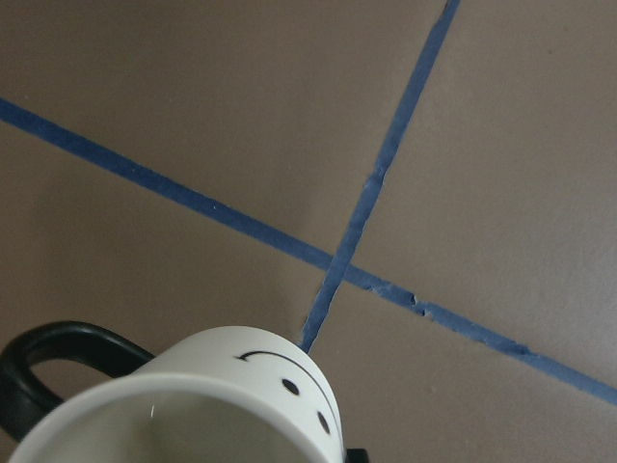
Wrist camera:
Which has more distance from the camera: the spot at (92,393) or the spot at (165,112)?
The spot at (165,112)

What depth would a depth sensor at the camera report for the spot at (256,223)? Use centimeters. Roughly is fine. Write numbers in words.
Twenty-four centimetres

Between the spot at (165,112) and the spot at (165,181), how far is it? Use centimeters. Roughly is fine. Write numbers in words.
Four centimetres

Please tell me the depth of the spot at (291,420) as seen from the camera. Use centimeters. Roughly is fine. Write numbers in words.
Eleven centimetres

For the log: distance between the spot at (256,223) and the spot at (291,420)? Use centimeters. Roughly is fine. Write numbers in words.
Fourteen centimetres

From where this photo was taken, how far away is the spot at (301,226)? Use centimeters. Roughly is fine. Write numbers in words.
Twenty-five centimetres

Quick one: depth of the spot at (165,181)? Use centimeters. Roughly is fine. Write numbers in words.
Twenty-three centimetres

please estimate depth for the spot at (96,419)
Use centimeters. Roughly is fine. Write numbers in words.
Thirteen centimetres

